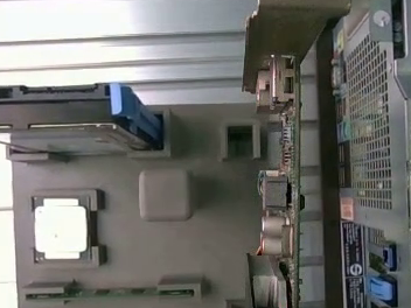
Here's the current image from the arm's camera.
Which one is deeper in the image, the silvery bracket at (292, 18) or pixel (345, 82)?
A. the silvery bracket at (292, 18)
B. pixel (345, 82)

B

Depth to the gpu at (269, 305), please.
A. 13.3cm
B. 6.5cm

A

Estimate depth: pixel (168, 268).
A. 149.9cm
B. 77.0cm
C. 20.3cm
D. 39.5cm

D

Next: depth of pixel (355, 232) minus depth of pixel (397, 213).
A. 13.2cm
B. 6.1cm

A

